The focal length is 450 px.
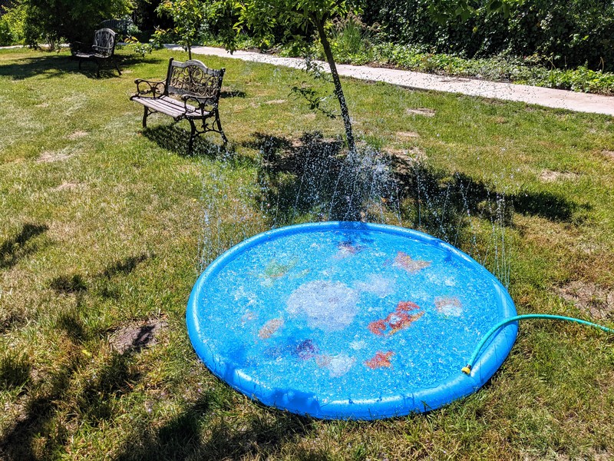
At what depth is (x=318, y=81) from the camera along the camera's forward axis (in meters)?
9.42

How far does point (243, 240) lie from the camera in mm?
3771

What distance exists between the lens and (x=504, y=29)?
1049 cm

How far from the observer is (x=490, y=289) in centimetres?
319

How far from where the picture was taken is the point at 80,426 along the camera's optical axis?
231 cm

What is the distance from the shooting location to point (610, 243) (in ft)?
12.3

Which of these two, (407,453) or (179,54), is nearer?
(407,453)

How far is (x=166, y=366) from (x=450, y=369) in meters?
1.65

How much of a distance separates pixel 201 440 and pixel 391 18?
1336 centimetres

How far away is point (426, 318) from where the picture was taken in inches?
117

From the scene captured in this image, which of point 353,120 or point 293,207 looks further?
point 353,120

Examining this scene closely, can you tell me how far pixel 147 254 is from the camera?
3.70 metres

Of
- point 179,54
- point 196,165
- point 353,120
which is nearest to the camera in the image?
point 196,165

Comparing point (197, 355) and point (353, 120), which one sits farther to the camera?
point (353, 120)

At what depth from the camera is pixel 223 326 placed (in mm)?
2938

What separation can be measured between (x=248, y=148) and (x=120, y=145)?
1789mm

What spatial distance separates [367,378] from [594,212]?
3.06 meters

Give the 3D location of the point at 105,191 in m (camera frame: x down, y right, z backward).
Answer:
(-0.41, -2.15, -4.84)

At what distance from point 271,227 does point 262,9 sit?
7.62 feet

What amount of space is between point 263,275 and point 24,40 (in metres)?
15.8

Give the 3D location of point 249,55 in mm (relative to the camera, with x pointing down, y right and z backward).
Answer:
(-4972, -1628, -12930)

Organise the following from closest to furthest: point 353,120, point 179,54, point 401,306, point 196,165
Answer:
1. point 401,306
2. point 196,165
3. point 353,120
4. point 179,54

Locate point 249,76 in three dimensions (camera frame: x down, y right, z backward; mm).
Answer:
(-3490, -1314, -10297)
